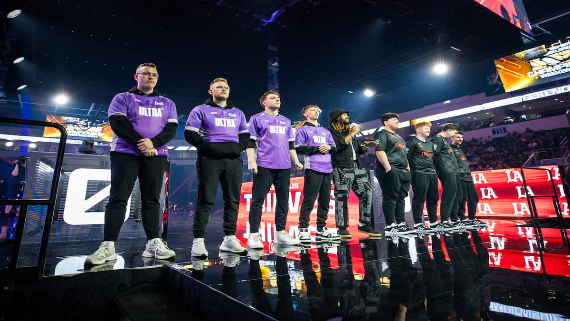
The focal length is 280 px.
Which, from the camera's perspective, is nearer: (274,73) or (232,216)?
(232,216)

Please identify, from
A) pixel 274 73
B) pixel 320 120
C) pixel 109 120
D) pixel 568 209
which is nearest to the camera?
pixel 109 120

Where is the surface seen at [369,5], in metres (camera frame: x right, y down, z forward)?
(2.49, -4.53, 8.34)

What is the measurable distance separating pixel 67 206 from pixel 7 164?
18.6m

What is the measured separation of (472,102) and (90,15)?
65.3 ft

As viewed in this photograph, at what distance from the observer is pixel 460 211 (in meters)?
4.73

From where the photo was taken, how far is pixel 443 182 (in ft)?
14.0

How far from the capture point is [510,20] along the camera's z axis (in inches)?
283

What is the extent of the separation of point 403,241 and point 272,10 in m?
8.43

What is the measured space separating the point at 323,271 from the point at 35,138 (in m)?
20.9

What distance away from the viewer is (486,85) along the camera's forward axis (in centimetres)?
1778

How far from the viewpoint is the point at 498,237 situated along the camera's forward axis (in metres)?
2.97

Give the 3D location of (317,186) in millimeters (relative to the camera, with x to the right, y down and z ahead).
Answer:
(365, 292, 3234)

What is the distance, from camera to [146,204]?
233 centimetres

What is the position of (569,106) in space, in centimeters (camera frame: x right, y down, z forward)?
(1605, -306, 1605)

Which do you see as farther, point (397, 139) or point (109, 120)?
point (397, 139)

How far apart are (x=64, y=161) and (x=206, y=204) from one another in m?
1.96

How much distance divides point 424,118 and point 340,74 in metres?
11.9

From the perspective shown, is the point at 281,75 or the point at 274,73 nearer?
the point at 281,75

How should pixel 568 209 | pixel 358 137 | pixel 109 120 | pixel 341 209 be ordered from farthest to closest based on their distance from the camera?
pixel 358 137
pixel 568 209
pixel 341 209
pixel 109 120

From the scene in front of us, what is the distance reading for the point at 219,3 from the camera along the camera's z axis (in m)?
8.52

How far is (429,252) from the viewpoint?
7.33 feet

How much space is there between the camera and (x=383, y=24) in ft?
29.5
